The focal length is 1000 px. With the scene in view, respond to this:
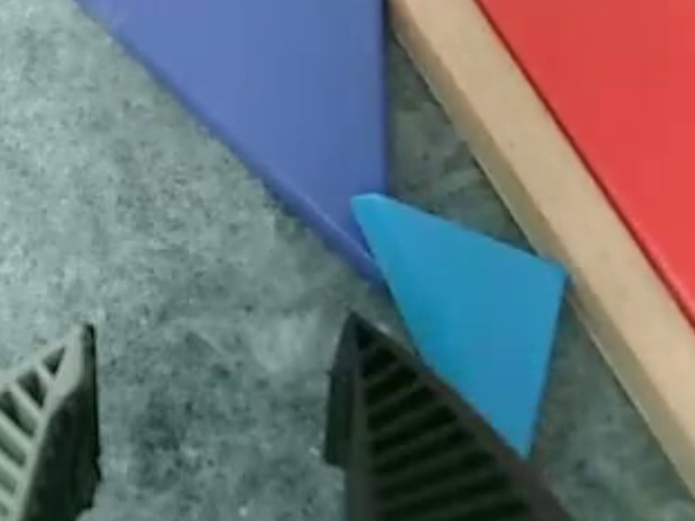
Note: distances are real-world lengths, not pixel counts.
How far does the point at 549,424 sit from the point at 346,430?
0.040m

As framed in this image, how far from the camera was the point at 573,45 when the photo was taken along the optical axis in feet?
0.497

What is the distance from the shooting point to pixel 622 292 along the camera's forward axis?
147 millimetres

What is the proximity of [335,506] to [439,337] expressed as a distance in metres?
0.028

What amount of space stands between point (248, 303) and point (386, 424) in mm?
40

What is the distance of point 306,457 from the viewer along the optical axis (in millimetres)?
145

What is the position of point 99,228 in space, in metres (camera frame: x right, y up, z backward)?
(-0.037, 0.005, -0.147)

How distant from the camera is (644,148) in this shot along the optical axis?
0.493ft

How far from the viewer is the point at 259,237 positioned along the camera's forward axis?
0.493ft

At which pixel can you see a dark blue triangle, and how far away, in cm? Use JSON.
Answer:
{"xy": [263, 85], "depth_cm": 14.5}

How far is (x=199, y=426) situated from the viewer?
5.66 inches

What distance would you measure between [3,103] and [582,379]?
96 mm

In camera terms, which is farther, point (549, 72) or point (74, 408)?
point (549, 72)

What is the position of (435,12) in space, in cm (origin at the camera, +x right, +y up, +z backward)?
(1.3, 3.7, -15.1)

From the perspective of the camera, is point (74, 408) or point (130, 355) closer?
point (74, 408)

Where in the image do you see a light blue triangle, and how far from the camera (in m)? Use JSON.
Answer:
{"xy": [462, 297], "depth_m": 0.143}

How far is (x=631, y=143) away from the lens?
0.150 metres

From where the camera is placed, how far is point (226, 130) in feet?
0.472

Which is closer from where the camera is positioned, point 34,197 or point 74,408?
point 74,408
